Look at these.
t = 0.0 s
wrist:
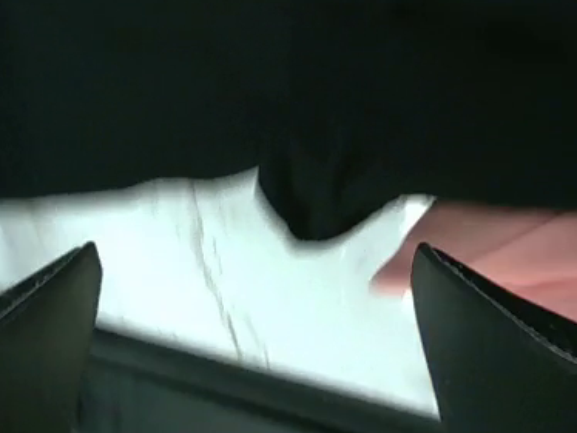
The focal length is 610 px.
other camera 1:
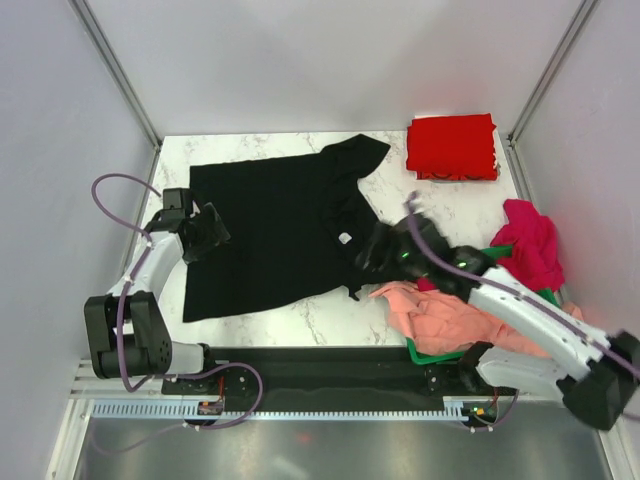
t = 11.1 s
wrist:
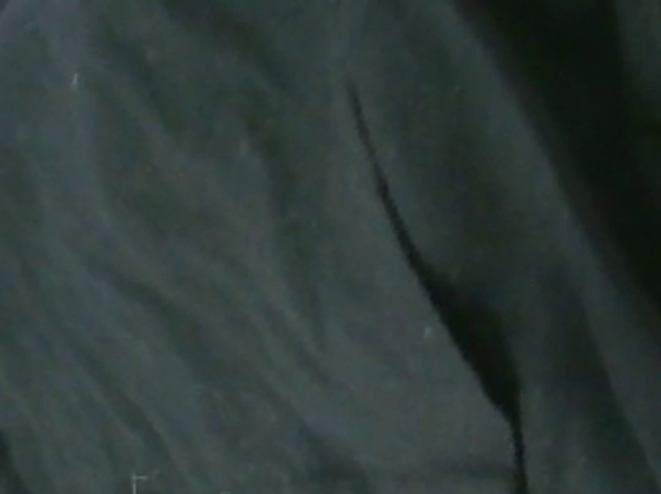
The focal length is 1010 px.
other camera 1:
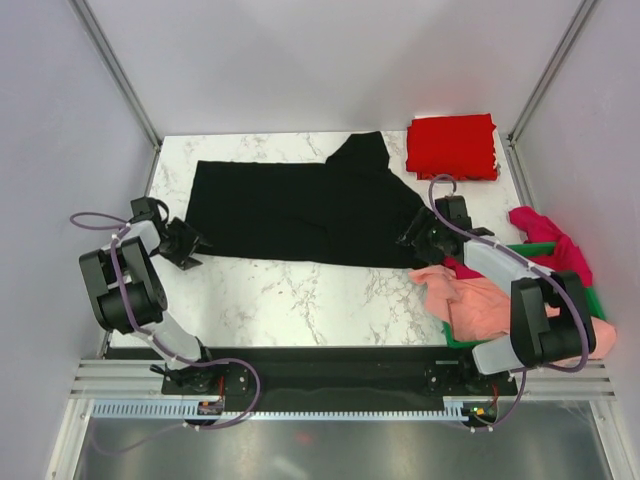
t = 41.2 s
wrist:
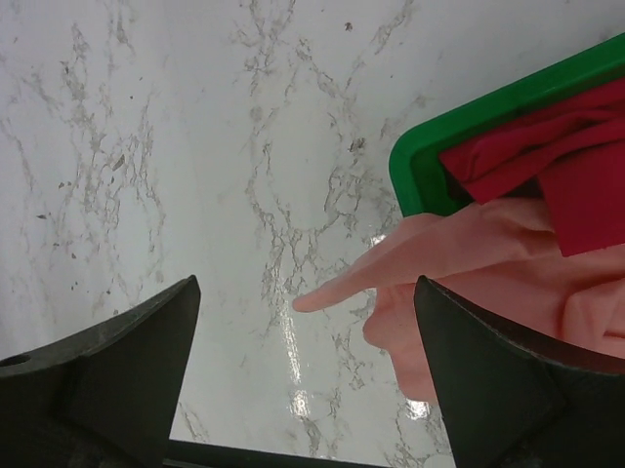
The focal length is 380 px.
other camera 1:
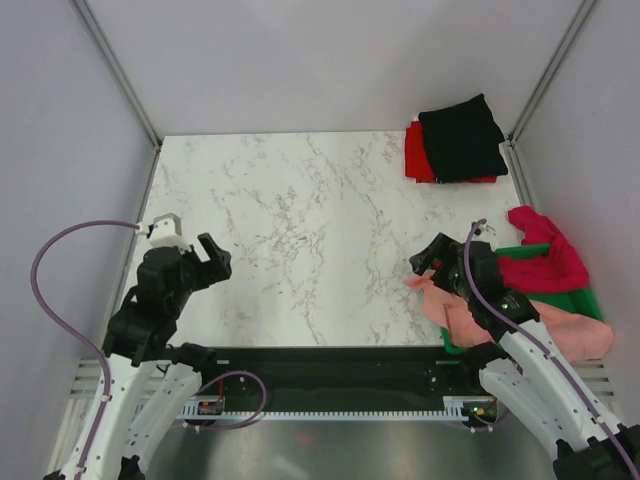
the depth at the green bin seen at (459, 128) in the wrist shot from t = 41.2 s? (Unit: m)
0.170
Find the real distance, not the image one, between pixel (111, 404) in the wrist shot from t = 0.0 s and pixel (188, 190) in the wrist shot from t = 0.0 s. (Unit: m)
0.201
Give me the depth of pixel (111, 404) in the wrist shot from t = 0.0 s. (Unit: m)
0.472
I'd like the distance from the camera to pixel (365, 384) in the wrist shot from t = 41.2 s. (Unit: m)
0.273
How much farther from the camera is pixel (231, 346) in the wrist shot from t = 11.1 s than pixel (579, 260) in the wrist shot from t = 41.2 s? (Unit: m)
0.065
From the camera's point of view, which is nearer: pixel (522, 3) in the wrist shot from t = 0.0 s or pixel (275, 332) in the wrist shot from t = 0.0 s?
pixel (522, 3) in the wrist shot from t = 0.0 s
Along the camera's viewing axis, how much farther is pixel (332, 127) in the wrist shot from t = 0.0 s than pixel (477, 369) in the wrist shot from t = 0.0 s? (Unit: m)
0.197
